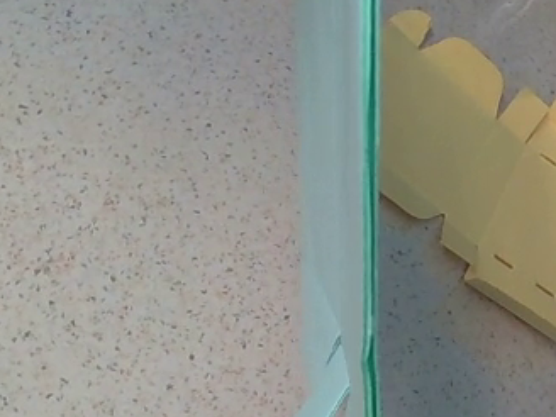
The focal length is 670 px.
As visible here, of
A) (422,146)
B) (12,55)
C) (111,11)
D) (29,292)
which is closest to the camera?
(29,292)

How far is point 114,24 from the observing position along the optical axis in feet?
1.709

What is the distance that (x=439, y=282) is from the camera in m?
0.533

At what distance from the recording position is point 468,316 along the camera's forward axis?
1.737 feet

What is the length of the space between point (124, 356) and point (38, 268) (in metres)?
0.074

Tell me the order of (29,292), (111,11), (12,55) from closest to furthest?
1. (29,292)
2. (12,55)
3. (111,11)

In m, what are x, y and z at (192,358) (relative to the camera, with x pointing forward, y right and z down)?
(0.432, -0.055, 0.097)

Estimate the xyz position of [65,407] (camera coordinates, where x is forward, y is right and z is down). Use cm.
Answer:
(39.3, -12.3, 11.6)

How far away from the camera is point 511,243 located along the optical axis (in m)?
0.575

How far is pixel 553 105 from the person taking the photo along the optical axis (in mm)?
659

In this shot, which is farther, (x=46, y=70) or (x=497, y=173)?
(x=497, y=173)

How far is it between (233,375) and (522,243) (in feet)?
0.980

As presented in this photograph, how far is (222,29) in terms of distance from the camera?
0.559 metres

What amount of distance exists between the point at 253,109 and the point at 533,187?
0.278 meters

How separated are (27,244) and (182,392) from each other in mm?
130

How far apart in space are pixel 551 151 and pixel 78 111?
440mm

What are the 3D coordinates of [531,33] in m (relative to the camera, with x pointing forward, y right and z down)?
(0.724, 0.279, -0.194)

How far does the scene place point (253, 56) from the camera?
1.832 feet

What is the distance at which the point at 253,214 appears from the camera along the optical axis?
1.628 feet

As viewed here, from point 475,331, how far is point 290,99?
0.243m

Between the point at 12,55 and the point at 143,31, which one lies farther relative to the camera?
the point at 143,31

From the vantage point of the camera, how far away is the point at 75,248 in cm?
43.7

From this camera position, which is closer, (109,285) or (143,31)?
(109,285)
